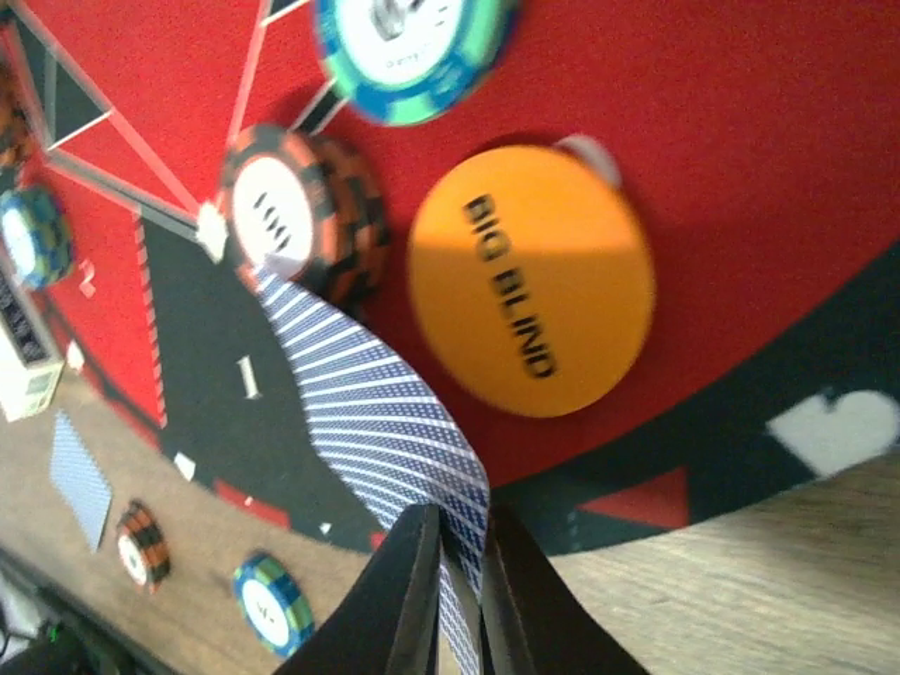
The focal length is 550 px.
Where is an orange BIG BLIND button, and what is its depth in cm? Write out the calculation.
Pixel: (533, 281)
Endpoints: (488, 151), (575, 411)
Size in the image = √((575 − 488)² + (411 − 151)²) = 274 px
Real size ≈ 4.8 cm
Depth = focal length × real size / size in the image = 550 × 4.8 / 274 = 9.6 cm
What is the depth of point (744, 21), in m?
0.071
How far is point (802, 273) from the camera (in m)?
0.075
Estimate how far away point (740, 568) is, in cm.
9.4
